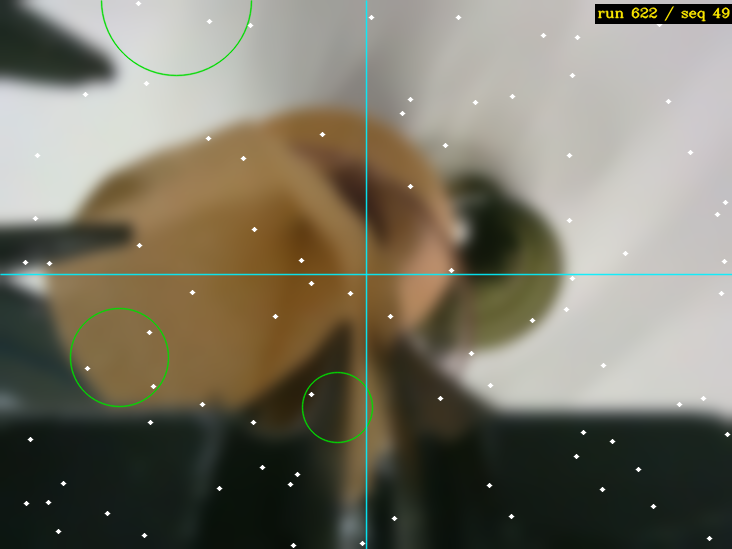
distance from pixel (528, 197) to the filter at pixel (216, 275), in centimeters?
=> 25.4 cm
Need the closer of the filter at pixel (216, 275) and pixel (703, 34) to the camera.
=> the filter at pixel (216, 275)
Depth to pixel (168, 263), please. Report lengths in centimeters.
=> 14.6 cm
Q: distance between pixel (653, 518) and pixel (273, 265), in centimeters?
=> 15.6 cm
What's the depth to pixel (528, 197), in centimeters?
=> 33.5 cm
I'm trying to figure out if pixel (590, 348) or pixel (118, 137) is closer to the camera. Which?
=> pixel (118, 137)
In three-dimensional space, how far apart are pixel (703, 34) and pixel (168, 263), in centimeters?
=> 34.7 cm
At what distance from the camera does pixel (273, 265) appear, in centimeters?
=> 17.3 cm
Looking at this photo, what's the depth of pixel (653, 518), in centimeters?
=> 2.9 cm
